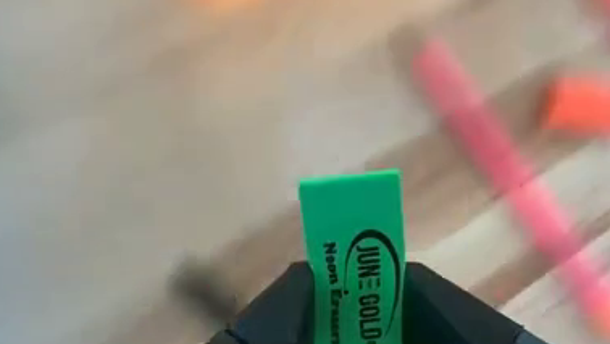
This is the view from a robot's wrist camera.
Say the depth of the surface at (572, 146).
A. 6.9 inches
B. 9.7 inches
B
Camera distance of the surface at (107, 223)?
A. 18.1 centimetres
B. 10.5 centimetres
A
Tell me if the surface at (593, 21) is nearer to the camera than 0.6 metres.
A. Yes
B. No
A
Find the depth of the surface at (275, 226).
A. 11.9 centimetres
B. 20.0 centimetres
B
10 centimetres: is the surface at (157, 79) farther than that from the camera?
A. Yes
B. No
A
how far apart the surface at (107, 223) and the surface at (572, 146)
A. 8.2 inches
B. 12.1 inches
A
